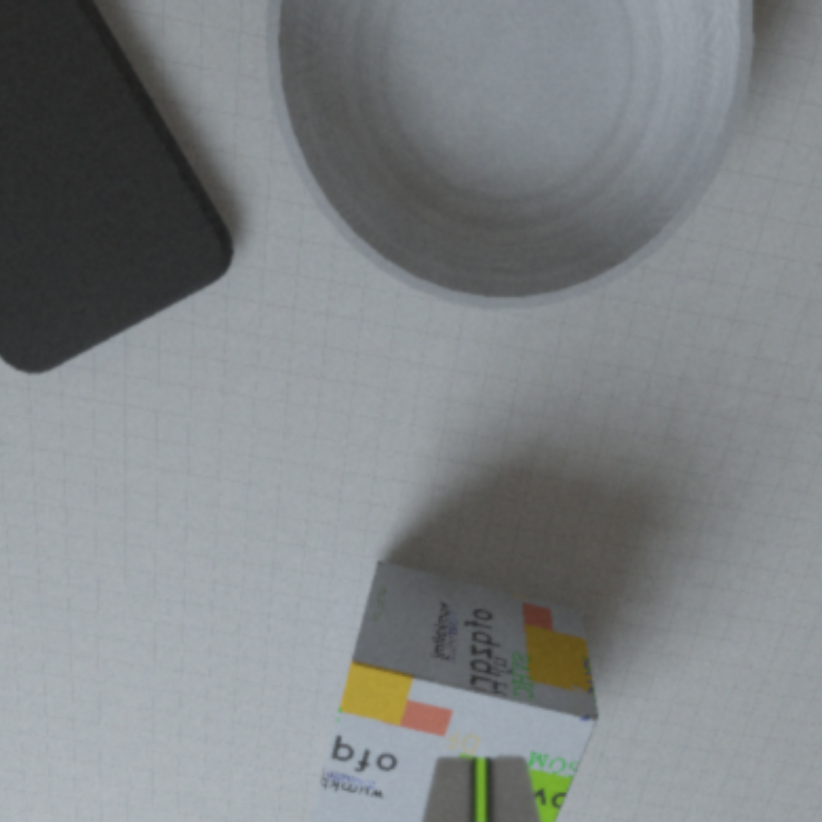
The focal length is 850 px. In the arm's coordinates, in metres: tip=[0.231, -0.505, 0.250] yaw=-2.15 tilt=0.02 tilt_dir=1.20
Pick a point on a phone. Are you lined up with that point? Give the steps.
Phone: at (20, 165)
Going straight down, the gripper lands at: (490, 383)
Gap right in the picture ≈ -0.122 m
Gap up in the picture ≈ 0.061 m
Picture right, in the arm's axes = (cos(yaw), sin(yaw)) = (cos(-2.15), sin(-2.15)) = (-0.547, -0.837)
Picture up, in the arm's axes = (-sin(yaw), cos(yaw)) = (0.837, -0.547)
Move = gap right × picture right + gap up × picture up = -0.122 × (-0.547, -0.837) + 0.061 × (0.837, -0.547) = (0.118, 0.069) m
New position = tip + move = (0.231, -0.505) + (0.118, 0.069) = (0.349, -0.436) m
Length of the move = √(0.118² + 0.069²) = 0.137 m
Lined up (within 0.02 m)? 0.137 ≥ 0.02, so no
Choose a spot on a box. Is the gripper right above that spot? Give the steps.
Box: at (452, 700)
Going straight down, the gripper lands at: (490, 383)
Gap right in the picture ≈ -0.010 m
Gap up in the picture ≈ -0.072 m
Picture right, in the arm's axes = (cos(yaw), sin(yaw)) = (cos(-2.15), sin(-2.15)) = (-0.547, -0.837)
Picture up, in the arm's axes = (-sin(yaw), cos(yaw)) = (0.837, -0.547)
Move = gap right × picture right + gap up × picture up = -0.010 × (-0.547, -0.837) + (-0.072) × (0.837, -0.547) = (-0.055, 0.048) m
New position = tip + move = (0.231, -0.505) + (-0.055, 0.048) = (0.176, -0.457) m
Length of the move = √((-0.055)² + 0.048²) = 0.073 m
Lined up (within 0.02 m)? 0.073 ≥ 0.02, so no
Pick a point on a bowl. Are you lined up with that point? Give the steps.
Bowl: at (509, 131)
Going straight down, the gripper lands at: (490, 383)
Gap right in the picture ≈ 0.005 m
Gap up in the picture ≈ 0.069 m
Picture right, in the arm's axes = (cos(yaw), sin(yaw)) = (cos(-2.15), sin(-2.15)) = (-0.547, -0.837)
Picture up, in the arm's axes = (-sin(yaw), cos(yaw)) = (0.837, -0.547)
Move = gap right × picture right + gap up × picture up = 0.005 × (-0.547, -0.837) + 0.069 × (0.837, -0.547) = (0.055, -0.042) m
New position = tip + move = (0.231, -0.505) + (0.055, -0.042) = (0.286, -0.547) m
Length of the move = √(0.055² + (-0.042)²) = 0.069 m
Lined up (within 0.02 m)? 0.069 ≥ 0.02, so no
